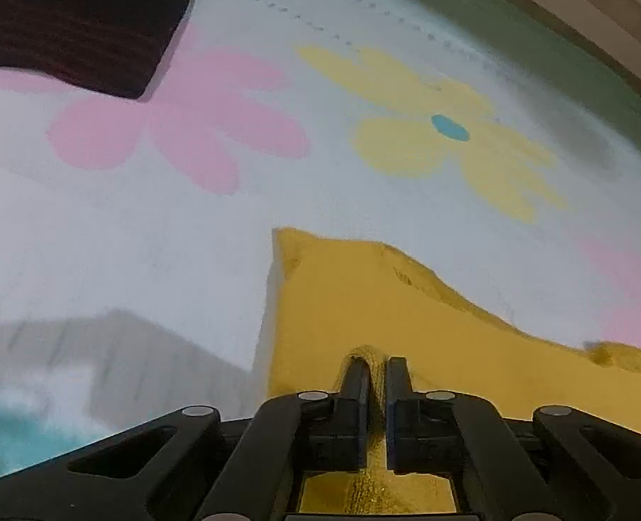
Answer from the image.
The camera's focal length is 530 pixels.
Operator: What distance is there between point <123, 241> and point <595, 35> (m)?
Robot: 1.068 m
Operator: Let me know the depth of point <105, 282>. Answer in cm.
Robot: 28.9 cm
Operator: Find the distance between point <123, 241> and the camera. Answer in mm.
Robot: 311 mm
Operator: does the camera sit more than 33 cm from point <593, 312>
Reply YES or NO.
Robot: YES
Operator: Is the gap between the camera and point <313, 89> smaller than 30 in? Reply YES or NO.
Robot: YES
